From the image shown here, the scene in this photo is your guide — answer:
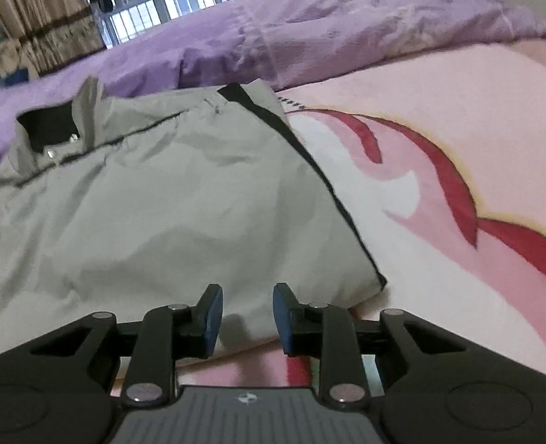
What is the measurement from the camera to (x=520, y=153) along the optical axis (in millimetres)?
217

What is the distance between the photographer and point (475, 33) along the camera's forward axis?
1.281 ft

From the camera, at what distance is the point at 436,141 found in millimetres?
255

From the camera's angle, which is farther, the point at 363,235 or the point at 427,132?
the point at 427,132

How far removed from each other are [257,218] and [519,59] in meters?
0.439

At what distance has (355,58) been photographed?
0.394 m

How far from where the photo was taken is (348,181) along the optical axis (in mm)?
247

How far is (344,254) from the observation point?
16.7cm

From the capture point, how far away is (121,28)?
309.1cm

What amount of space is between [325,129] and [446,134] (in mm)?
112

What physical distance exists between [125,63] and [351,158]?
45.4cm

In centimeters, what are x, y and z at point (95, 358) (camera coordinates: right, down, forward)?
(-3.9, 3.1, 6.4)

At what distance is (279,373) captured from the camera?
15.3 cm

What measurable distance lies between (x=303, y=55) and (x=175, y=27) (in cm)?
30.6

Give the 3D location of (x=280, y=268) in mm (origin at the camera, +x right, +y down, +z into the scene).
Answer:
(4, 23, 170)

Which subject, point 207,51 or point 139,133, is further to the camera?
point 207,51

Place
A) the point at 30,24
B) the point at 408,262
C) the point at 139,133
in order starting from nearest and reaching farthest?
the point at 408,262 → the point at 139,133 → the point at 30,24

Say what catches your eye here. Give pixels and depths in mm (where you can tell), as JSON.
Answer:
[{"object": "rumpled purple duvet", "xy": [315, 25], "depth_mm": 401}, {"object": "pink blanket", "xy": [476, 159], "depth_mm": 226}, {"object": "large grey-green jacket", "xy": [134, 225]}]
